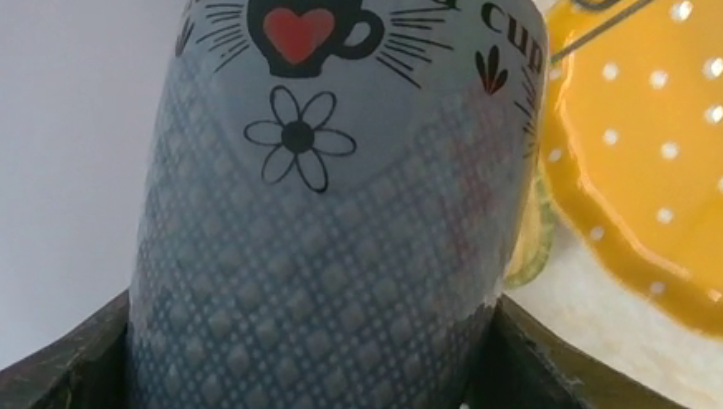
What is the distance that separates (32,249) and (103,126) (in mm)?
129

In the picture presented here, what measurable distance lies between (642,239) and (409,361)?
314 mm

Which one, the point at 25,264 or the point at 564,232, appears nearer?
the point at 564,232

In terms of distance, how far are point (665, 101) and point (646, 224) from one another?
73mm

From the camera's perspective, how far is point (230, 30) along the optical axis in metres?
0.103

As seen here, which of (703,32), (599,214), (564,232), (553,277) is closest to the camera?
(703,32)

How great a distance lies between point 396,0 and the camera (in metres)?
0.101

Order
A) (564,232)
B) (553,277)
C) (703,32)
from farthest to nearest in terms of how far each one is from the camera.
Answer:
(553,277), (564,232), (703,32)

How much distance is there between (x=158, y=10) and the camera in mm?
681

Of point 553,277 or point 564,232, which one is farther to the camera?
point 553,277

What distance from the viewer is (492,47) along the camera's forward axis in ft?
0.350

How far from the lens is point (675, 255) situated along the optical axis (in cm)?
36.7

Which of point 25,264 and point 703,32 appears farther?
point 25,264

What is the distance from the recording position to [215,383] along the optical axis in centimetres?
9.5

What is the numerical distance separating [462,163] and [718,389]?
1.210ft

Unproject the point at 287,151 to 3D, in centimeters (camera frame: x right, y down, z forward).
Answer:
(-1.0, -0.7, 9.7)

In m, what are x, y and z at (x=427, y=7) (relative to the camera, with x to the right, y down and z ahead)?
(0.009, -0.028, 0.102)

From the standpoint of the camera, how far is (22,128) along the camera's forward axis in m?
0.624

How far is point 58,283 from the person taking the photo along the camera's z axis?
650 mm

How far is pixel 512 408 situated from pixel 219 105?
0.063 metres

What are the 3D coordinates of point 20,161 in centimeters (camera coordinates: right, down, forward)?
(-30.4, -3.8, 62.6)

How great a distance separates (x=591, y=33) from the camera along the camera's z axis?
0.334 meters

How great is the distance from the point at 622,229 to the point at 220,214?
1.075 ft
